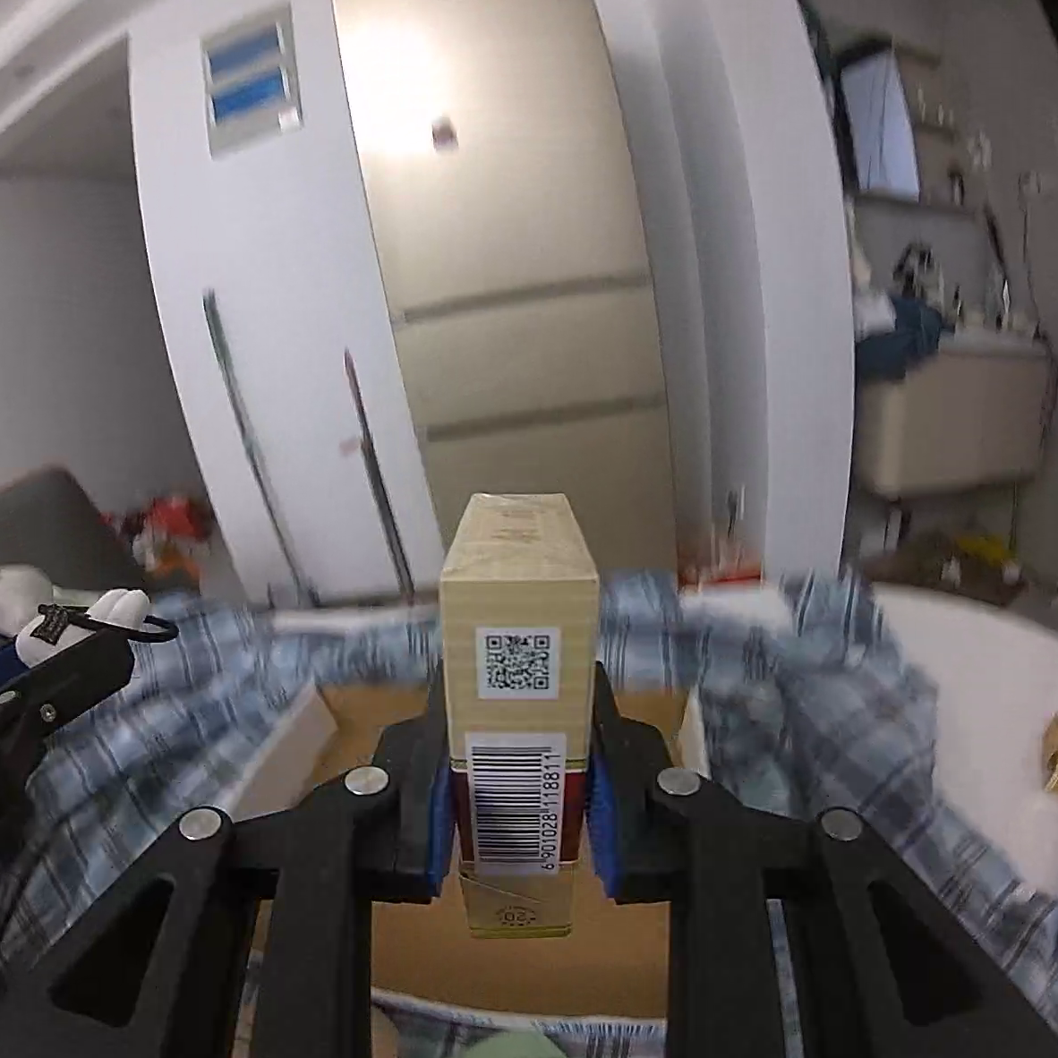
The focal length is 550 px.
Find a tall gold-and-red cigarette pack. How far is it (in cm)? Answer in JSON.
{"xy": [521, 577], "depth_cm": 7.8}
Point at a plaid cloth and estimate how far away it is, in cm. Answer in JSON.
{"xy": [819, 714], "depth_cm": 24.7}
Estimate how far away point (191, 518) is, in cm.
265.2
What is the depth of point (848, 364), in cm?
106.5
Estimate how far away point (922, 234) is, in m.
1.220
